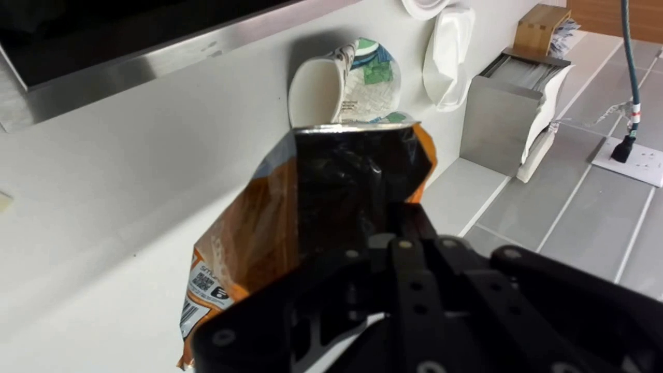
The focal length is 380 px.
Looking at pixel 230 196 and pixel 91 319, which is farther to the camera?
pixel 230 196

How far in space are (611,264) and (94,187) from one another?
65.5 cm

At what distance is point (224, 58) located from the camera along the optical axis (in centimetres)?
26.9

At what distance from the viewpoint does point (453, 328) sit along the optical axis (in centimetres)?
8.8

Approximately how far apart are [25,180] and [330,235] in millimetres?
176

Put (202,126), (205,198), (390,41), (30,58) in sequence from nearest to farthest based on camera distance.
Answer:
1. (30,58)
2. (202,126)
3. (205,198)
4. (390,41)

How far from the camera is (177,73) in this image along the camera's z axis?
0.248 meters

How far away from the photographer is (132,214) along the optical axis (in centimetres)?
26.4

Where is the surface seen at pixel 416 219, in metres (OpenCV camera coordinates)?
(0.032, 0.013, 0.148)

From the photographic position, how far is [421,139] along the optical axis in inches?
6.65

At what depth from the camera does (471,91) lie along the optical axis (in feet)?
2.091

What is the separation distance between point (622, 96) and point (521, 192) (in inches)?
18.63

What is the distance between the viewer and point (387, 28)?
396mm

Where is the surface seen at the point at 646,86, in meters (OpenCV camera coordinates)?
(0.778, -0.253, 0.948)

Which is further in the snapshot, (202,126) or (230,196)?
(230,196)

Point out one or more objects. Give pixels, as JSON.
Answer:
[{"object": "bag", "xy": [259, 233]}]

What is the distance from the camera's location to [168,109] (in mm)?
253
